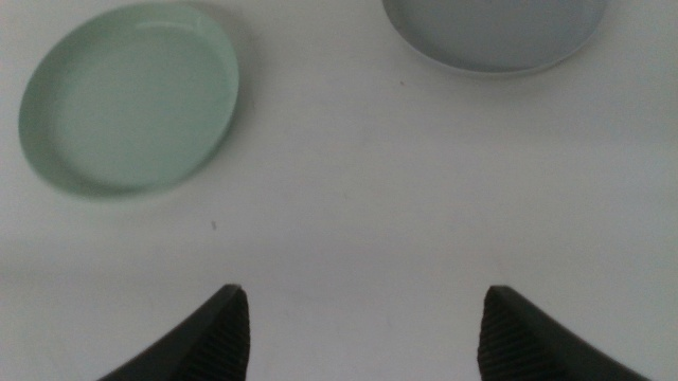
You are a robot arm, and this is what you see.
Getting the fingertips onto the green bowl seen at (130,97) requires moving 18.9cm left, 0.5cm up and 32.0cm forward.
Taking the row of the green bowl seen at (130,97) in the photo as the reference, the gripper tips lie below it.
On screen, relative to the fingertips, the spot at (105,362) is lower.
